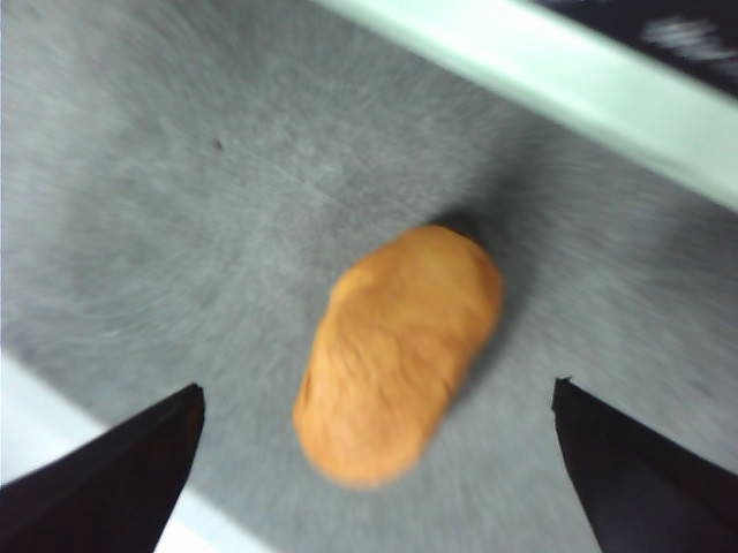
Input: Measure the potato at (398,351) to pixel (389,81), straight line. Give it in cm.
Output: 10.4 cm
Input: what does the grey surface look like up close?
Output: it's a mottled grey with some faint streaks and a small dark speck.
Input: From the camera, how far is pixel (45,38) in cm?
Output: 23.3 cm
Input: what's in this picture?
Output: a lumpy orange object, a bit like a sweet potato or a bread roll, sits on a grey surface between two dark gripper fingers.
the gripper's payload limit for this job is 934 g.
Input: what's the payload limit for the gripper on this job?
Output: the payload limit is 934 g.
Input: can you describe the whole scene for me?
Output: the camera looks down at a mottled grey surface with a lumpy orange thing lying near the middle. two dark gripper fingers poke in from the lower left and lower right. a pale strip crosses the top right corner with something black beyond it, and there's another pale edge at the lower left.
